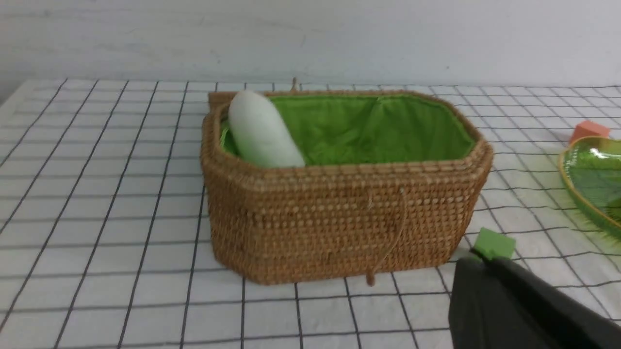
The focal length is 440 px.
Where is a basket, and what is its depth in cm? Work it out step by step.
Pixel: (335, 221)
Edge pixels: (206, 187), (481, 187)
Span in pixels = 481 − 206 = 275 px
Real span ≈ 24.5 cm
Depth = focal length × real span ÷ span in pixels = 440 × 24.5 ÷ 275 = 39.2 cm
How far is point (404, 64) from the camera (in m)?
0.82
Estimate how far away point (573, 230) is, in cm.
50.3
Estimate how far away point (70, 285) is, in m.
0.40
